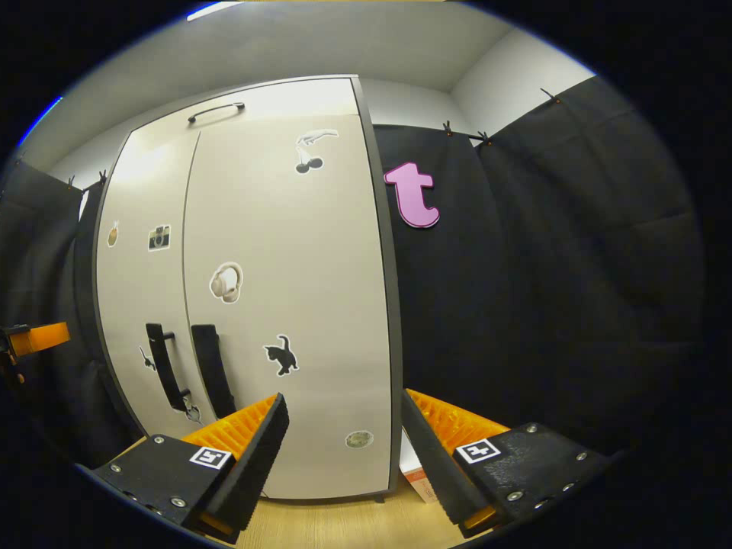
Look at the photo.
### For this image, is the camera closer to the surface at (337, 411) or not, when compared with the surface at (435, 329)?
yes

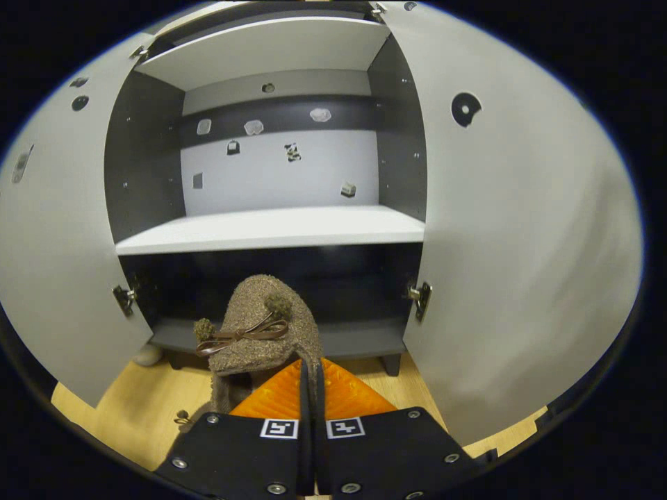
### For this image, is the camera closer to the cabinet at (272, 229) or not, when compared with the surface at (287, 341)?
no

